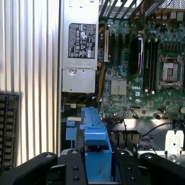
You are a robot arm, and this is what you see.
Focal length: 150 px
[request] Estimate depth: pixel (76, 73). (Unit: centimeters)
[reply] 28.9 cm
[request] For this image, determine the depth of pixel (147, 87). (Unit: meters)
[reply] 0.440 m
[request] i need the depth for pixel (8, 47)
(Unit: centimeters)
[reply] 42.7 cm
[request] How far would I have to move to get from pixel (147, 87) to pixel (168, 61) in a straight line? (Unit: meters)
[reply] 0.105 m
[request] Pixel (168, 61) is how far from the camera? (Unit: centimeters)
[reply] 46.2 cm
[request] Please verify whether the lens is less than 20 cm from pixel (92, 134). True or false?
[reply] true
